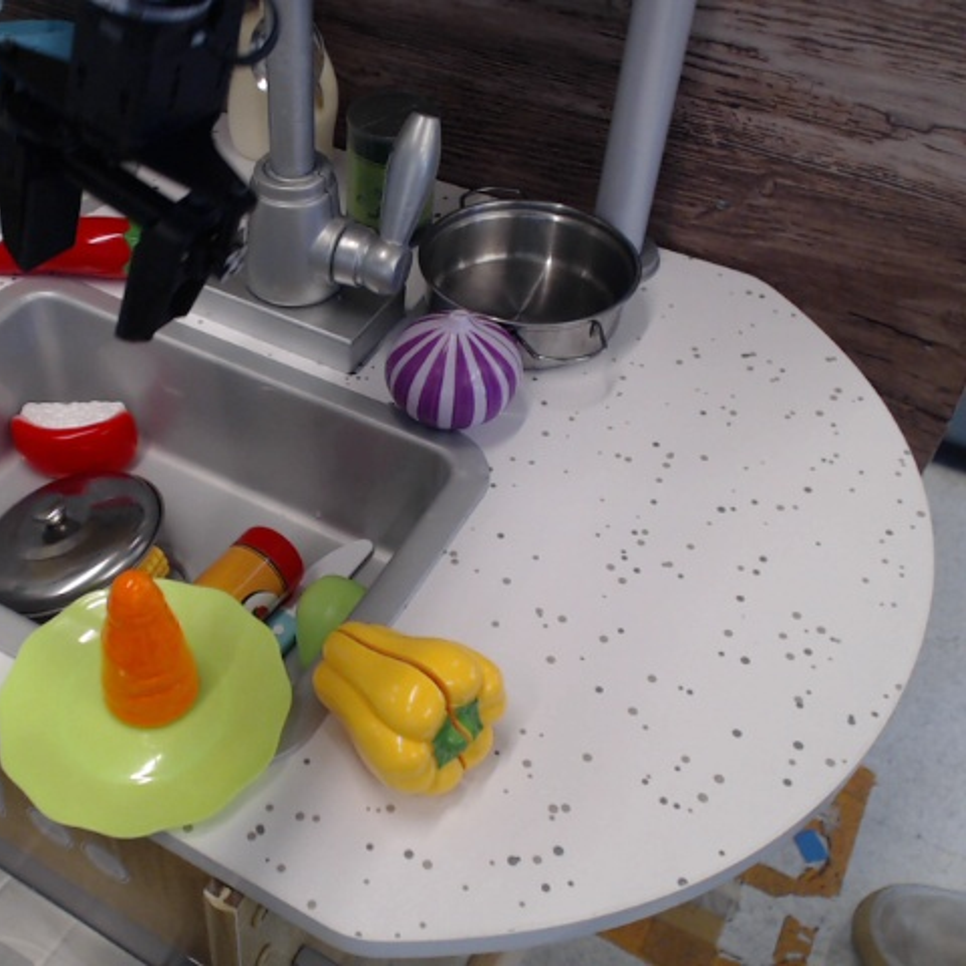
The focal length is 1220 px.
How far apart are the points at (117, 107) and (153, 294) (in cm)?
5.7
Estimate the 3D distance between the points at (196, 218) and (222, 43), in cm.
5.3
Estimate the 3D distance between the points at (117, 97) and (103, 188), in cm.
3.7
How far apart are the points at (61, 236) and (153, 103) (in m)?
0.087
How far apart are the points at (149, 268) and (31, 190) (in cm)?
5.3
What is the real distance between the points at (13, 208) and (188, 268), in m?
0.065
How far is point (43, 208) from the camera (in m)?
0.408
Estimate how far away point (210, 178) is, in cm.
36.4
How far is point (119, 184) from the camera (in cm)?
38.2
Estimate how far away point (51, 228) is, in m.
0.419
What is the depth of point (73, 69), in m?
0.357
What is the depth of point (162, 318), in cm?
40.8
